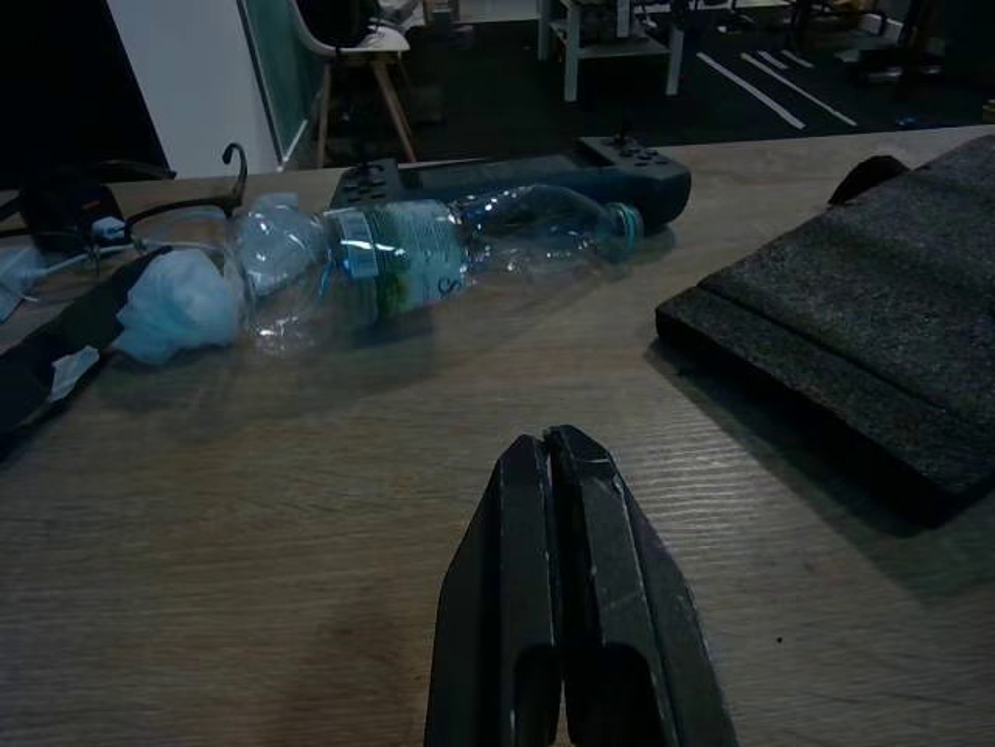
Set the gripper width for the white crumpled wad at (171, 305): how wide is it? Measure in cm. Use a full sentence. To grasp the white crumpled wad at (171, 305), the gripper must open about 5.6 cm.
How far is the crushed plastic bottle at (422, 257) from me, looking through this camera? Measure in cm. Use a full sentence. The camera is separated from the crushed plastic bottle at (422, 257) by 28.0 cm.
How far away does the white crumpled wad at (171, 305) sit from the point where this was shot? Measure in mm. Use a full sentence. From the viewpoint of this photo, the white crumpled wad at (171, 305) is 276 mm away.
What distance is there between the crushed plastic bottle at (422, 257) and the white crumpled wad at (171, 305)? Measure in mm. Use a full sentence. Measured in 3D, the distance from the crushed plastic bottle at (422, 257) to the white crumpled wad at (171, 305) is 111 mm.
